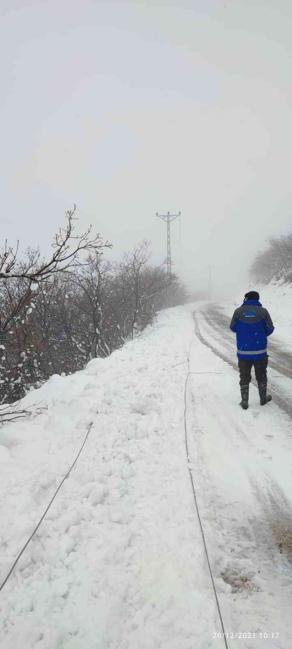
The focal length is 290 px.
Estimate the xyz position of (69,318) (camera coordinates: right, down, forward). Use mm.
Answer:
(-5117, -411, 19312)

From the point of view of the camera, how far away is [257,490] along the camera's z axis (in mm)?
3090

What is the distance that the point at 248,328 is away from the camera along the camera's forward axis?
198 inches

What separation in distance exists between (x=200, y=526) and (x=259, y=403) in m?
3.05

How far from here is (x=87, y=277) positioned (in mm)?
17438

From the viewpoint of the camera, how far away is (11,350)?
12938 mm

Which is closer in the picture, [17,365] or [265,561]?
[265,561]

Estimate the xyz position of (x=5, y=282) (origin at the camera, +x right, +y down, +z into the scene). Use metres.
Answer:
(-3.75, -1.12, 7.66)

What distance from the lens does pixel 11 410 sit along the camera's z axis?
5.92 m

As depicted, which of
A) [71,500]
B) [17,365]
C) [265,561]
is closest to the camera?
[265,561]

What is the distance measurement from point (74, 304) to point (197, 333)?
9401 millimetres

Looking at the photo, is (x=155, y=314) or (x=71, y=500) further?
(x=155, y=314)

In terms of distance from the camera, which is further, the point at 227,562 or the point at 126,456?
the point at 126,456

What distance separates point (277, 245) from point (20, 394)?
2714cm

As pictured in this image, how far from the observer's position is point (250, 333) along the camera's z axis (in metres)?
5.00

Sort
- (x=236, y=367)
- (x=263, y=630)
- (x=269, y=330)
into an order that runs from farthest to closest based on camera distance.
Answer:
(x=236, y=367)
(x=269, y=330)
(x=263, y=630)

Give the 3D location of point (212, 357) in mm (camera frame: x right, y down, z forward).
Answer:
(2052, 1016, 8805)

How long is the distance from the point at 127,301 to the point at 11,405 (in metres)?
17.4

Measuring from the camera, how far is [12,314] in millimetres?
4164

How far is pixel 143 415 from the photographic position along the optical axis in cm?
508

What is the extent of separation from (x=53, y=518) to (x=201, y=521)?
4.61 feet

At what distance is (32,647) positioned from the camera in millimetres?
1796

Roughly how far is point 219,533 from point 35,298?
1122 centimetres
